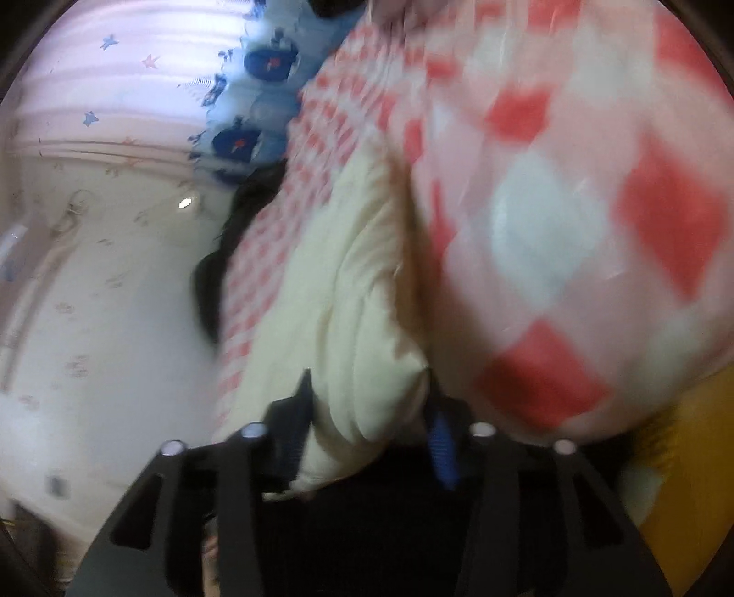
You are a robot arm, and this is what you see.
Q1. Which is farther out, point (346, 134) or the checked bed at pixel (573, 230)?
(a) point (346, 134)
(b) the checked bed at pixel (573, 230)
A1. a

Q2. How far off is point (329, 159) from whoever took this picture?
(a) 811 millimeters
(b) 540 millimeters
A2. b

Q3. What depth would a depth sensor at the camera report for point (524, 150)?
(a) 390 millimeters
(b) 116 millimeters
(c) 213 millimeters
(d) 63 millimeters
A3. b

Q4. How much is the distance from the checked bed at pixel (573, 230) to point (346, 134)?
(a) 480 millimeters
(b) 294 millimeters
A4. a

